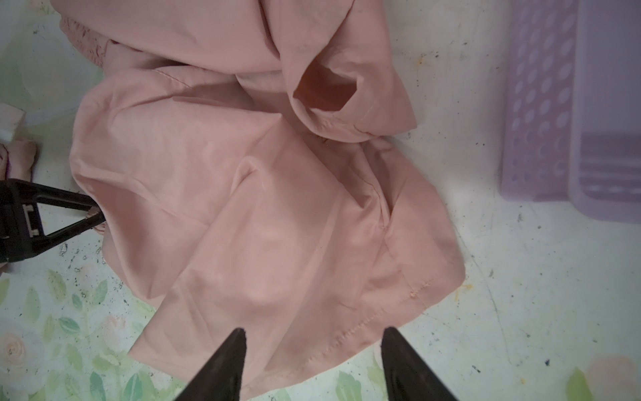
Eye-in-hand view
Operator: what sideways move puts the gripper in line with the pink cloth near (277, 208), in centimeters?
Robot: Left 2.5 cm
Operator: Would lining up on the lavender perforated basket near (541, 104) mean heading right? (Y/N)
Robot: Y
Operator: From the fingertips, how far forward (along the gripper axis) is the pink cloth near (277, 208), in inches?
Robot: 3.4 in
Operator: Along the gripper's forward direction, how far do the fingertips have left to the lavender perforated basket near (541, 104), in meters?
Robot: 0.117 m
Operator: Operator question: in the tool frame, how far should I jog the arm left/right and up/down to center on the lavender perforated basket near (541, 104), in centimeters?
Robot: Right 16.9 cm and up 8.0 cm
